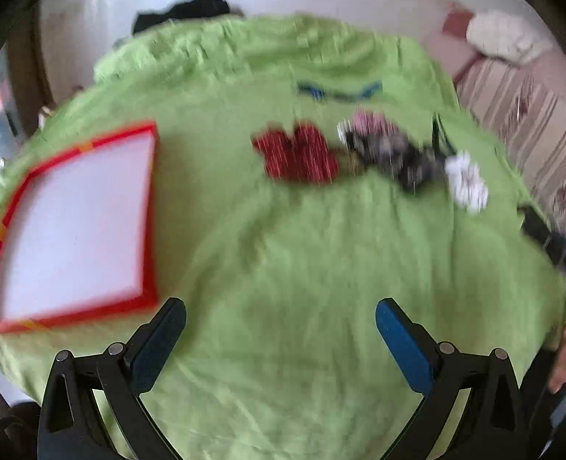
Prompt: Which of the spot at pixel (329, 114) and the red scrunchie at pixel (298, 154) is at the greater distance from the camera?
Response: spot at pixel (329, 114)

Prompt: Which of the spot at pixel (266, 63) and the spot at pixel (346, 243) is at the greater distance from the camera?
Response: spot at pixel (266, 63)

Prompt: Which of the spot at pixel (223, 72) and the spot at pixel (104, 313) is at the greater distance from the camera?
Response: spot at pixel (223, 72)

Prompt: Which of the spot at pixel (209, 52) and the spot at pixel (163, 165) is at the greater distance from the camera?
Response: spot at pixel (209, 52)

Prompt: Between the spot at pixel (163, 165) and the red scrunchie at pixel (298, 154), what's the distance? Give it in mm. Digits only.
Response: 157

